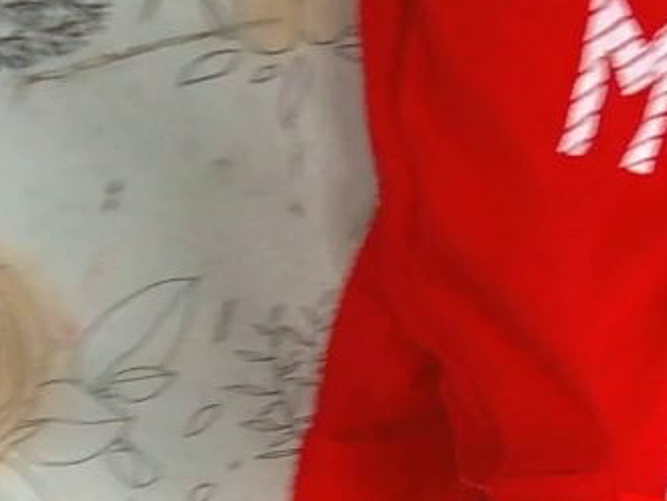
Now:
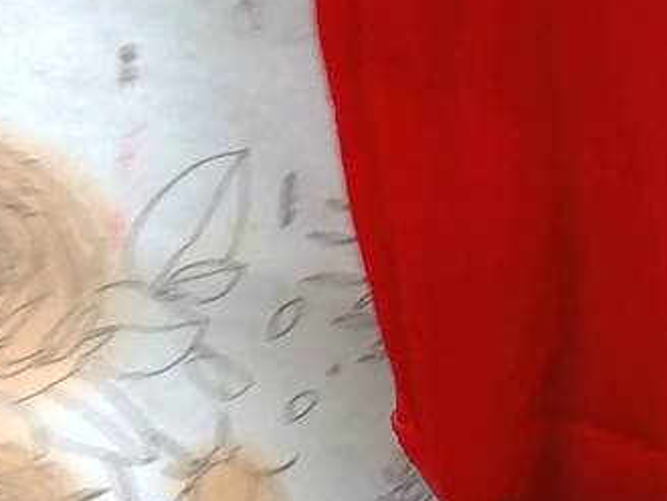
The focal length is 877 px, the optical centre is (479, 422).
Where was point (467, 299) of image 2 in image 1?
[369, 418]
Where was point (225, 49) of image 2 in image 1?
[197, 195]
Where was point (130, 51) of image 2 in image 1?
[117, 185]
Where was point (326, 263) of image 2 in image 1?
[245, 376]
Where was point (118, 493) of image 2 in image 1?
out of view
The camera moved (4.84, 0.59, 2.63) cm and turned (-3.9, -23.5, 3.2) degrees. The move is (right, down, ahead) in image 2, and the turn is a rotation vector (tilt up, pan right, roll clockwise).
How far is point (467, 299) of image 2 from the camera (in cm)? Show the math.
In image 1: (369, 418)
Lens distortion: small
Without the rotation = (369, 418) rotated by (3.9, 23.5, -3.2) degrees = (735, 352)
Parallax in x = 735 − 467 = 268 px
Pixels from centre = 735 − 479 = 256 px
Depth = (focal length × move right − pixels from centre × move ahead) ÷ parallax = (877 × 4.84 − 256 × 2.63) ÷ 268 = (4244.68 − 673.28) ÷ 268 = 3571.4 ÷ 268 = 13.3 cm
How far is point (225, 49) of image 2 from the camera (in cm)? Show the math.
In image 1: (197, 195)
Lens distortion: small
Without the rotation = (197, 195) rotated by (3.9, 23.5, -3.2) degrees = (551, 147)
Parallax in x = 551 − 225 = 326 px
Pixels from centre = 551 − 479 = 72 px
Depth = (focal length × move right − pixels from centre × move ahead) ÷ parallax = (877 × 4.84 − 72 × 2.63) ÷ 326 = (4244.68 − 189.36) ÷ 326 = 4055.32 ÷ 326 = 12.4 cm
